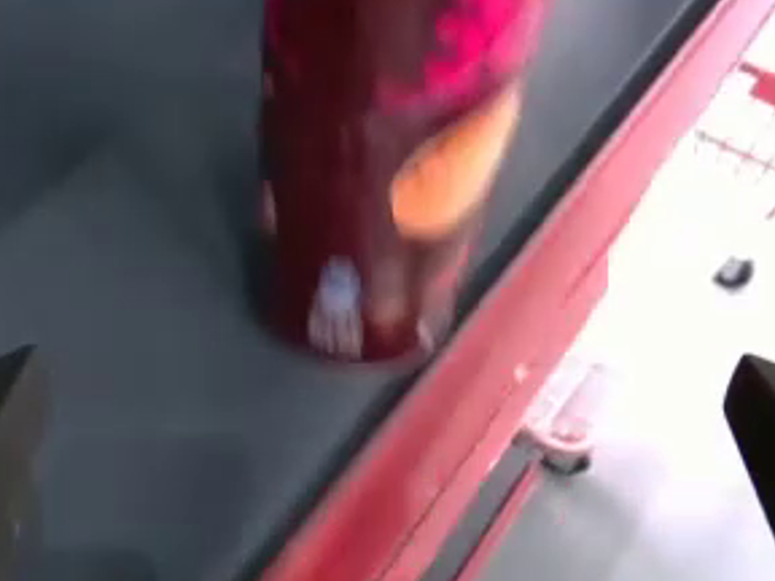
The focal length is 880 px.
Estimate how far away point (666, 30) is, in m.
0.362
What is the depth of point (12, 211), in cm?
29.5
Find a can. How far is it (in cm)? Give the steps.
Pixel: (383, 141)
Opposite edges: (262, 135), (509, 143)
Size in the image = √((509 - 262)² + (143 - 135)²) = 247 px
Real size ≈ 6.0 cm
Distance from the camera = focal length × real size / size in the image = 880 × 6.0 / 247 = 21.4 cm
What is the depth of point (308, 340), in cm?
26.6
